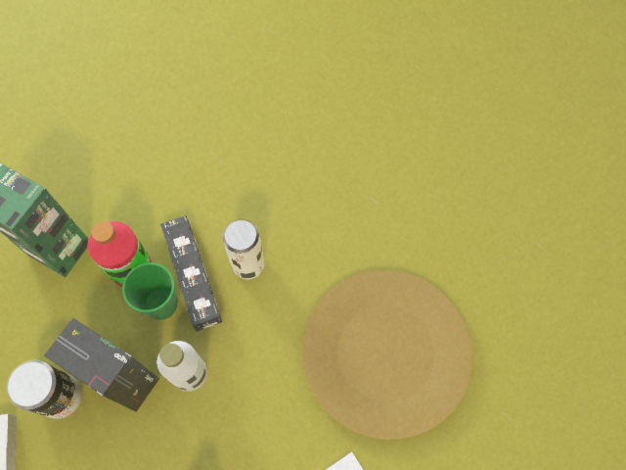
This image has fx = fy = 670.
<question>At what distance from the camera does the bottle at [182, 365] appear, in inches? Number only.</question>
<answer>35.8</answer>
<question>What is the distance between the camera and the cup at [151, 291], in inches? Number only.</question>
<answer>42.0</answer>
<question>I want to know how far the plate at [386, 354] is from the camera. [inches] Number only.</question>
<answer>40.9</answer>
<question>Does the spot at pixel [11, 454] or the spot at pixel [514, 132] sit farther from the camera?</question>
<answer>spot at pixel [514, 132]</answer>
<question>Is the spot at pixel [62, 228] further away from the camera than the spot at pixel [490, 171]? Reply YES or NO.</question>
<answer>NO</answer>
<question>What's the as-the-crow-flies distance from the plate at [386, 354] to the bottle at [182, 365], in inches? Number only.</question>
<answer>12.5</answer>
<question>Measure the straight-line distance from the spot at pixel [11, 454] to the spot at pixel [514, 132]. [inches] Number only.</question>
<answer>37.6</answer>
